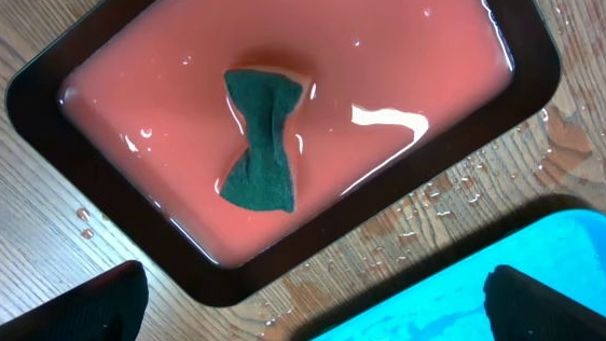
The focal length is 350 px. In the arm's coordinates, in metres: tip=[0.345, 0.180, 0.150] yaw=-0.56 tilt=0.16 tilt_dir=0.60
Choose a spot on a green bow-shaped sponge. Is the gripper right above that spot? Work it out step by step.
Green bow-shaped sponge: at (263, 139)
Spot straight below the gripper: (301, 139)
Offset right in the picture ≈ -0.023 m
Offset up in the picture ≈ 0.005 m
Picture right, in the arm's axes = (cos(yaw), sin(yaw)) = (cos(-0.56), sin(-0.56)) = (0.847, -0.531)
Picture up, in the arm's axes = (-sin(yaw), cos(yaw)) = (0.531, 0.847)
Move = offset right × picture right + offset up × picture up = -0.023 × (0.847, -0.531) + 0.005 × (0.531, 0.847) = (-0.017, 0.016) m
Target = tip + move = (0.345, 0.180) + (-0.017, 0.016) = (0.328, 0.196) m
Length of the move = √((-0.017)² + 0.016²) = 0.023 m
Lined up (within 0.02 m)? 0.023 ≥ 0.02, so no
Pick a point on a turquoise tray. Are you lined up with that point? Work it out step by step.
Turquoise tray: at (542, 258)
Spot straight below the gripper: (301, 139)
Offset right in the picture ≈ 0.196 m
Offset up in the picture ≈ -0.102 m
Picture right, in the arm's axes = (cos(yaw), sin(yaw)) = (cos(-0.56), sin(-0.56)) = (0.847, -0.531)
Picture up, in the arm's axes = (-sin(yaw), cos(yaw)) = (0.531, 0.847)
Move = offset right × picture right + offset up × picture up = 0.196 × (0.847, -0.531) + (-0.102) × (0.531, 0.847) = (0.112, -0.190) m
Target = tip + move = (0.345, 0.180) + (0.112, -0.190) = (0.457, -0.010) m
Length of the move = √(0.112² + (-0.190)²) = 0.221 m
Lined up (within 0.02 m)? 0.221 ≥ 0.02, so no
